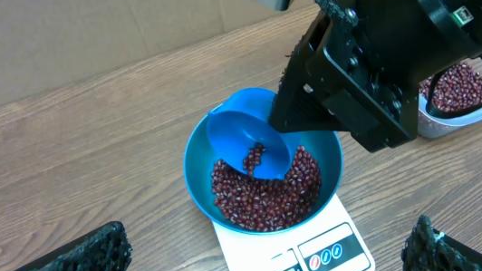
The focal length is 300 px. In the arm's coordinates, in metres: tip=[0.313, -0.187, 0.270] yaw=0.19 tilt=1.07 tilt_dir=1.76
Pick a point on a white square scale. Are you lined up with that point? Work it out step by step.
White square scale: pixel (334, 252)
Going straight down, the gripper lands: below the picture
Gap right in the picture ≈ 0.071 m
Gap up in the picture ≈ 0.056 m
Picture right, in the arm's axes = (cos(yaw), sin(yaw)) = (cos(0.19), sin(0.19)) = (0.982, 0.189)
Picture up, in the arm's axes = (-sin(yaw), cos(yaw)) = (-0.189, 0.982)
Move = gap right × picture right + gap up × picture up = 0.071 × (0.982, 0.189) + 0.056 × (-0.189, 0.982) = (0.059, 0.068) m
New position = tip + move = (0.313, -0.187) + (0.059, 0.068) = (0.372, -0.119) m
Length of the move = √(0.059² + 0.068²) = 0.090 m
Lined up (within 0.02 m)? 0.090 ≥ 0.02, so no
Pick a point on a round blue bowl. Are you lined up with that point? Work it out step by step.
Round blue bowl: pixel (193, 156)
Going straight down, the gripper lands: below the picture
Gap right in the picture ≈ -0.088 m
Gap up in the picture ≈ 0.140 m
Picture right, in the arm's axes = (cos(yaw), sin(yaw)) = (cos(0.19), sin(0.19)) = (0.982, 0.189)
Picture up, in the arm's axes = (-sin(yaw), cos(yaw)) = (-0.189, 0.982)
Move = gap right × picture right + gap up × picture up = -0.088 × (0.982, 0.189) + 0.140 × (-0.189, 0.982) = (-0.113, 0.121) m
New position = tip + move = (0.313, -0.187) + (-0.113, 0.121) = (0.200, -0.066) m
Length of the move = √((-0.113)² + 0.121²) = 0.166 m
Lined up (within 0.02 m)? 0.166 ≥ 0.02, so no
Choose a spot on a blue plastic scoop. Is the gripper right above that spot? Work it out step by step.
Blue plastic scoop: pixel (240, 139)
Going straight down, the gripper lands: below the picture
Gap right in the picture ≈ -0.032 m
Gap up in the picture ≈ 0.139 m
Picture right, in the arm's axes = (cos(yaw), sin(yaw)) = (cos(0.19), sin(0.19)) = (0.982, 0.189)
Picture up, in the arm's axes = (-sin(yaw), cos(yaw)) = (-0.189, 0.982)
Move = gap right × picture right + gap up × picture up = -0.032 × (0.982, 0.189) + 0.139 × (-0.189, 0.982) = (-0.058, 0.130) m
New position = tip + move = (0.313, -0.187) + (-0.058, 0.130) = (0.255, -0.057) m
Length of the move = √((-0.058)² + 0.130²) = 0.142 m
Lined up (within 0.02 m)? 0.142 ≥ 0.02, so no
